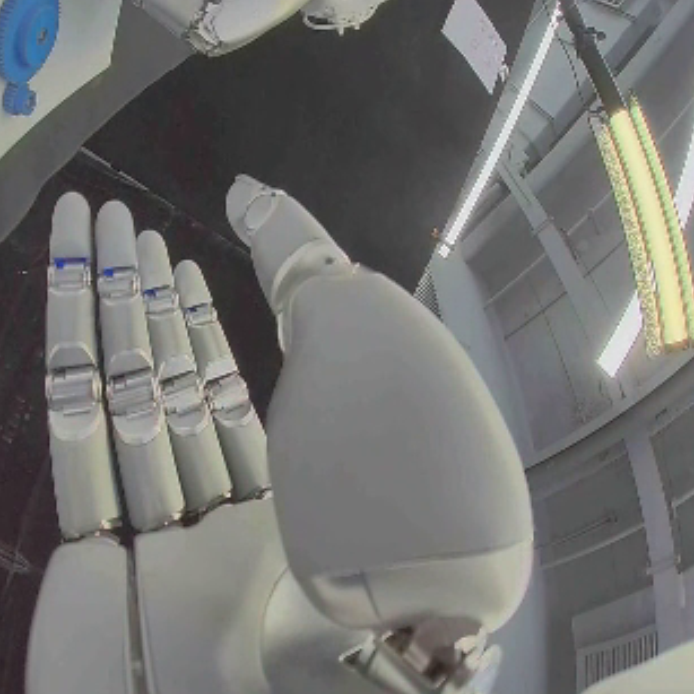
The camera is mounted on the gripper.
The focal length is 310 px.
Distance, the surface at (25,430) to the surface at (209,148) in inches?
Answer:
Approximately 29.2 in.
Tell me the distance from the camera to the surface at (484,356). Measure in inches.
Answer:
I'd say 94.8 in.
How much distance separates the camera from the surface at (209,148) in inches?
Answer:
It's about 27.8 in away.
How far does the surface at (145,127) lie from the point of view of this shot in inches?
Answer:
Estimated at 23.6 in.
Which is farther out, the surface at (507,175) or the surface at (30,469)?
Answer:
The surface at (507,175).
Is the surface at (362,240) farther from the camera than the surface at (25,430), or is it the other way around?
Answer:
The surface at (362,240) is further.
how far the surface at (507,175) from the surface at (484,356)
Measure in inches.
Answer:
It's about 51.7 in.
